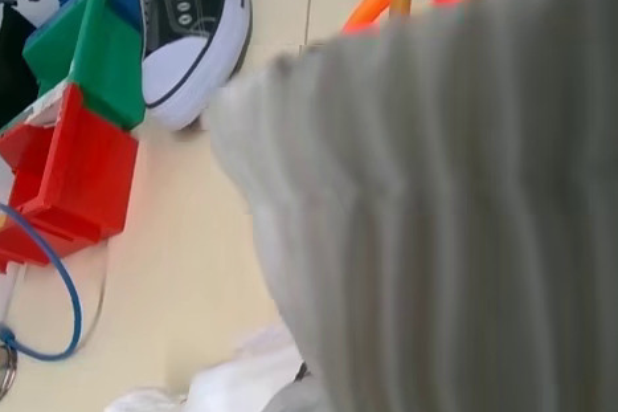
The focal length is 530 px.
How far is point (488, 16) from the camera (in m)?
0.07
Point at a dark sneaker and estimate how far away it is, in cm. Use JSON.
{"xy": [195, 0], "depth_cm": 43.0}
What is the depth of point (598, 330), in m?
0.07
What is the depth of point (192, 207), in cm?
40.8
